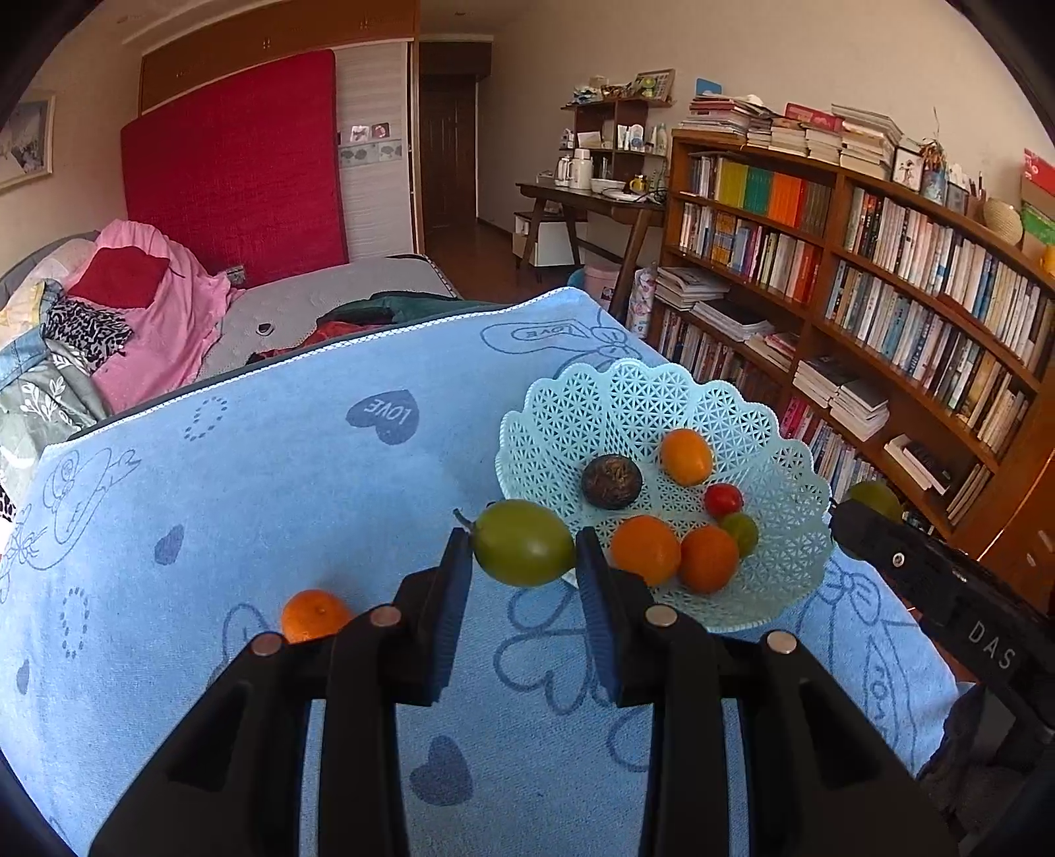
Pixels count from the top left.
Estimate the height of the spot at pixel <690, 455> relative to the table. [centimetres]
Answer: 2.7 cm
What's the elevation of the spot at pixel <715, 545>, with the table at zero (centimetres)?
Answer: 3.8 cm
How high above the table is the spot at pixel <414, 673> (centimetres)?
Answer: 13.4 cm
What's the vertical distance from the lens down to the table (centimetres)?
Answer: 21.1 cm
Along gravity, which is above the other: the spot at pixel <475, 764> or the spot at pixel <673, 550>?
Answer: the spot at pixel <673, 550>
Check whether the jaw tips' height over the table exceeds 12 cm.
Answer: no
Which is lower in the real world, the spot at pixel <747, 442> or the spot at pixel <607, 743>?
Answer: the spot at pixel <607, 743>
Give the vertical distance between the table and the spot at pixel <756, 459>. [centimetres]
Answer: 2.3 cm
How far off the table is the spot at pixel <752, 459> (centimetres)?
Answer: 2.2 cm
